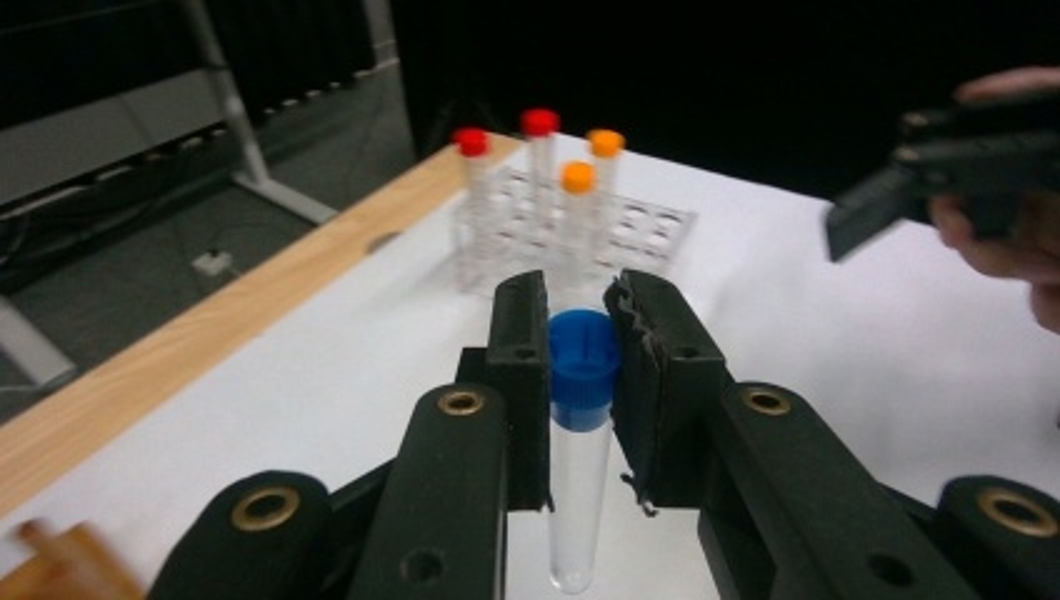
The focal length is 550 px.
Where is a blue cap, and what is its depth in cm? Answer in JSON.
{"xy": [583, 343], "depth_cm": 9.5}
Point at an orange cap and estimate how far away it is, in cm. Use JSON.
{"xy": [606, 141], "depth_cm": 35.8}
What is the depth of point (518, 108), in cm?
146.8
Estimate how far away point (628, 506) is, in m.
0.29
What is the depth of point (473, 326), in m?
0.40
